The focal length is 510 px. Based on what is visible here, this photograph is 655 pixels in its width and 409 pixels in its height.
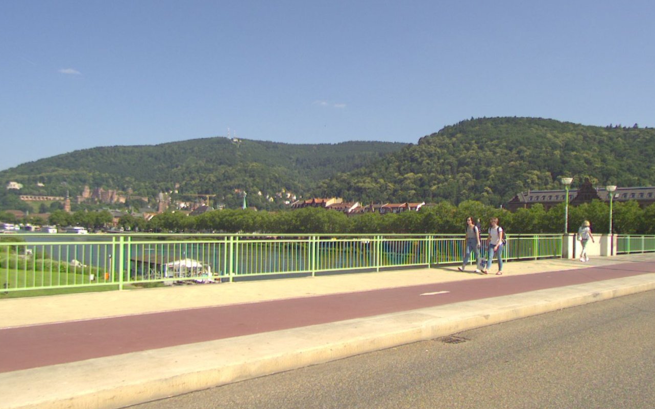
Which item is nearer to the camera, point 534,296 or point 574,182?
point 534,296

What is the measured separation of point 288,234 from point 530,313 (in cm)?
557

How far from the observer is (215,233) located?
10791 millimetres

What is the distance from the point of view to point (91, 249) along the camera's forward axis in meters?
9.01

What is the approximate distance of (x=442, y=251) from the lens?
16.5 m

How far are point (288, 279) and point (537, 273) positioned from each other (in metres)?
7.68

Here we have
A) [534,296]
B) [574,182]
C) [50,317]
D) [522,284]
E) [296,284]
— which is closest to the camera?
[50,317]

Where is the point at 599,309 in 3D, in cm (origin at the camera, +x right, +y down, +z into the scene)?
(531, 199, 1010)

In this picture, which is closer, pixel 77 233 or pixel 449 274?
pixel 77 233

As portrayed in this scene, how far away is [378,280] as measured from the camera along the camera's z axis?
39.7 ft

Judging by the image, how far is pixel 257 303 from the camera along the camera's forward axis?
27.4ft

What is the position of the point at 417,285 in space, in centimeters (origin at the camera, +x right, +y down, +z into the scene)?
(200, 174, 1134)

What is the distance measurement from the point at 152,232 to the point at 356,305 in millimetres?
4259

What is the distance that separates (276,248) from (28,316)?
6.02 m

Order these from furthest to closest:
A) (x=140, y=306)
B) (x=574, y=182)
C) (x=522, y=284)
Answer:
(x=574, y=182) > (x=522, y=284) > (x=140, y=306)

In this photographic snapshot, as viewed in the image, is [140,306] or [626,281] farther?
[626,281]

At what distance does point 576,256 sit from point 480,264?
10.1 metres

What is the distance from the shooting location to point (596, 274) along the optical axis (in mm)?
15428

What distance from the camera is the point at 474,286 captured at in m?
11.5

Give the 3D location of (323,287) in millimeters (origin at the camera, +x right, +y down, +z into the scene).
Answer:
(-88, 1661, 10382)

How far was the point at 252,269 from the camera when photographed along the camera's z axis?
11530 mm

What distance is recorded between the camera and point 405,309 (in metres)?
8.24

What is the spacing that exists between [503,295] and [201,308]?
599 centimetres
